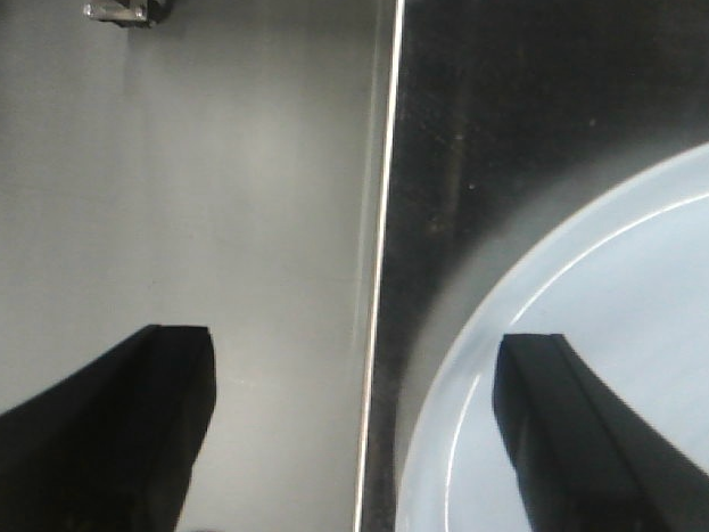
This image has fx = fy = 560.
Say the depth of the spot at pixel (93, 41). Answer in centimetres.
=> Depth: 92 centimetres.
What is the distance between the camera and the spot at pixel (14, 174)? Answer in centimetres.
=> That's 96 centimetres.
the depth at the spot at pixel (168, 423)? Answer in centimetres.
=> Depth: 9 centimetres.
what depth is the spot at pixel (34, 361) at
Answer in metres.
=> That's 1.01 metres.
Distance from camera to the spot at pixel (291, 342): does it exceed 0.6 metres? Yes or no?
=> yes
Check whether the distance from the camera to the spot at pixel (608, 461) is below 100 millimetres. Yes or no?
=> yes
